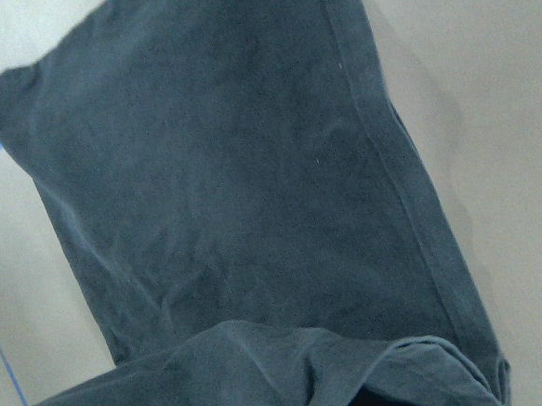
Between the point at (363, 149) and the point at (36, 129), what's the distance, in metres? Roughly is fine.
My estimate is 0.31 m.
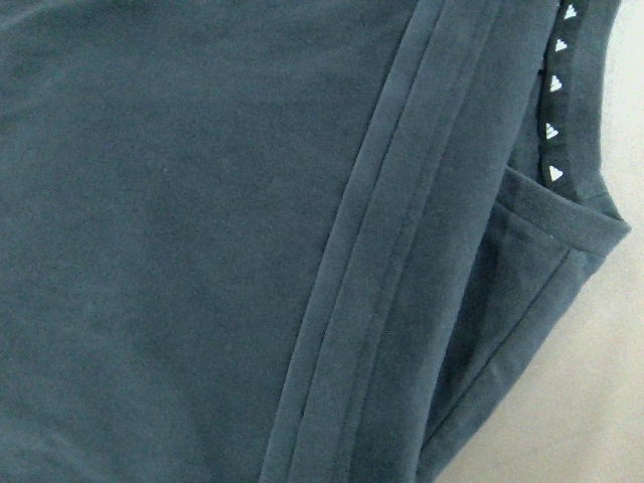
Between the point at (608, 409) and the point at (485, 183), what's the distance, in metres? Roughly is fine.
My estimate is 0.10 m.
